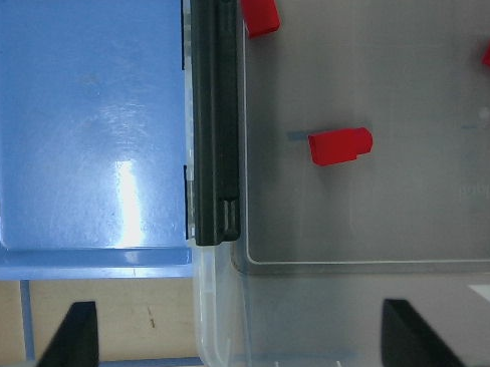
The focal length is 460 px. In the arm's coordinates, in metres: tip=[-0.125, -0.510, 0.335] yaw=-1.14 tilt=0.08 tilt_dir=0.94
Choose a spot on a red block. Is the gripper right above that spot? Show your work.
Red block: at (260, 15)
Spot straight below the gripper: (233, 210)
Error right in the picture ≈ 0.031 m
Error up in the picture ≈ 0.166 m
Picture right, in the arm's axes = (cos(yaw), sin(yaw)) = (cos(-1.14), sin(-1.14)) = (0.418, -0.909)
Picture up, in the arm's axes = (-sin(yaw), cos(yaw)) = (0.909, 0.418)
Move = error right × picture right + error up × picture up = 0.031 × (0.418, -0.909) + 0.166 × (0.909, 0.418) = (0.164, 0.041) m
Target = tip + move = (-0.125, -0.510) + (0.164, 0.041) = (0.039, -0.469) m
Length of the move = √(0.164² + 0.041²) = 0.169 m
Lined up (within 0.02 m)? 0.169 ≥ 0.02, so no
